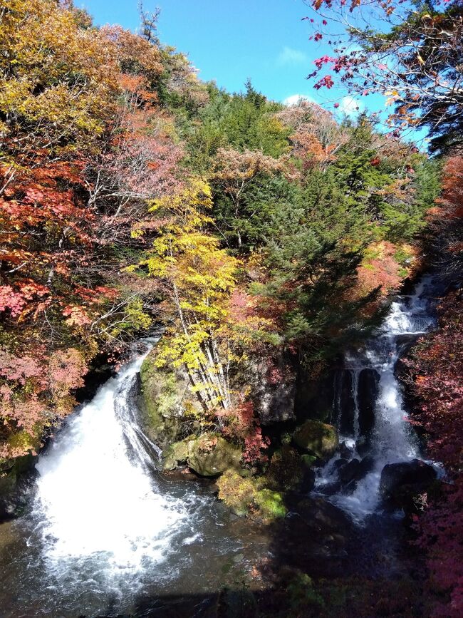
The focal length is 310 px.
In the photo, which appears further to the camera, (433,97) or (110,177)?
(110,177)

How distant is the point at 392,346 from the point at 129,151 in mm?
16991

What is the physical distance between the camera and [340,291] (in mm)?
13906

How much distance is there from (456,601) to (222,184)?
1824 cm

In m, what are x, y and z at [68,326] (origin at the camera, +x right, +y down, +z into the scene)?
(-6.48, 0.68, 12.45)

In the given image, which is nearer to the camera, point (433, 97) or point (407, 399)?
point (433, 97)

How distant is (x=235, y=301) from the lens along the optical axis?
13.3 m

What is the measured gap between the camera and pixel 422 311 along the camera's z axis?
66.4ft

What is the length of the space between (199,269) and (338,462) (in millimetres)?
9487

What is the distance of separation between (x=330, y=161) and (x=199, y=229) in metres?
17.3

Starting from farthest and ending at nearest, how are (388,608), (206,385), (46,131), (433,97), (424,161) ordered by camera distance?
(424,161), (206,385), (46,131), (388,608), (433,97)

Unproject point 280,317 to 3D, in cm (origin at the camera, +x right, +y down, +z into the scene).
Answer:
(209, 37, 1348)

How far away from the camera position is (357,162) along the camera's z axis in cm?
2167

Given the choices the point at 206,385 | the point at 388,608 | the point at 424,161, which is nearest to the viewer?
the point at 388,608

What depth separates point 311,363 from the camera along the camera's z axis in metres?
15.0

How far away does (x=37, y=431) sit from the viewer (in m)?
10.7

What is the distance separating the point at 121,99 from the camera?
20375mm

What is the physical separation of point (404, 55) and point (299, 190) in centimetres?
1355

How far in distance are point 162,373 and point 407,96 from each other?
41.1 ft

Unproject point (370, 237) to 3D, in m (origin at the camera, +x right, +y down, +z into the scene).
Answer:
(6.95, -3.57, 15.77)

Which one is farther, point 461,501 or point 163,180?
point 163,180

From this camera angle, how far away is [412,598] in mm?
6688

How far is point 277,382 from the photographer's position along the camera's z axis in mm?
13344
